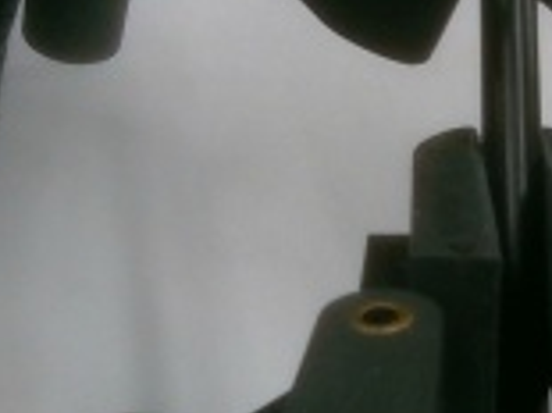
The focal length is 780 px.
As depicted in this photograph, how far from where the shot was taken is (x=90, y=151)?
30.0 cm

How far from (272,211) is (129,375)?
76mm

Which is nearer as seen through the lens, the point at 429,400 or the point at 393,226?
the point at 429,400

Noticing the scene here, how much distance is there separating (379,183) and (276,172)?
38 mm

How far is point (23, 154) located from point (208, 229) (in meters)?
0.08

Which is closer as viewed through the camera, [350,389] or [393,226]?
[350,389]

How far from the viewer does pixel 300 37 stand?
37.4 centimetres

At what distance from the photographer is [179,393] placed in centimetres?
21.8

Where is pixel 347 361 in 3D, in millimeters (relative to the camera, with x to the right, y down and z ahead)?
(6, 12, 63)

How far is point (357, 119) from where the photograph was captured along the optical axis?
0.32 metres

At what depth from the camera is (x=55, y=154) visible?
0.976ft

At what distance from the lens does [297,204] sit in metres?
0.28

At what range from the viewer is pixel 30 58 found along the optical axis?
35.1cm

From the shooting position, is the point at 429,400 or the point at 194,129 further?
the point at 194,129

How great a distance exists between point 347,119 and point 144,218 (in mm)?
96

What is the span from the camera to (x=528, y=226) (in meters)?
0.09

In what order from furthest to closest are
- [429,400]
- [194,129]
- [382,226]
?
1. [194,129]
2. [382,226]
3. [429,400]

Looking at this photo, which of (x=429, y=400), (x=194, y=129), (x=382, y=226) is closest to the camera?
(x=429, y=400)

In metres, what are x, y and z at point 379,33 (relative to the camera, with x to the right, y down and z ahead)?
(0.012, -0.020, 0.086)

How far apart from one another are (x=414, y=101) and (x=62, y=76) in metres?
0.15

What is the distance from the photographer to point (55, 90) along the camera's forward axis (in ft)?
1.08

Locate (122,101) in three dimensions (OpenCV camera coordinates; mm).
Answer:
(-59, -43, 325)
